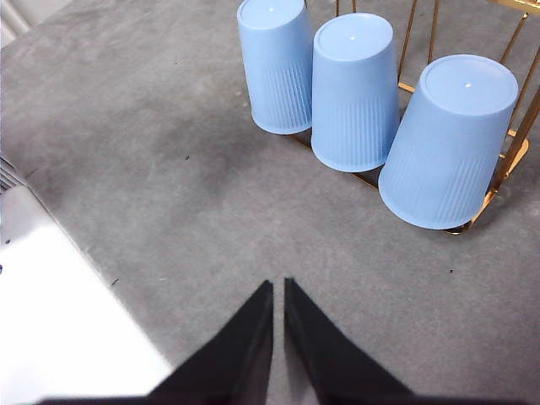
### Find the distance between the cupholder at <511, 156> and the camera. A rough figure will do. Reply in plain English.
It's roughly 12 in from the lens.

### What distance separates the cups at <352, 89> from the camera? A rough figure will do. Reply in plain English.
I'd say 11 in.

### the surface at <371, 299> further than 9.3 in from cam
yes

### Of the surface at <292, 164> and the surface at <96, 87>, is the latter farther from the camera?
yes

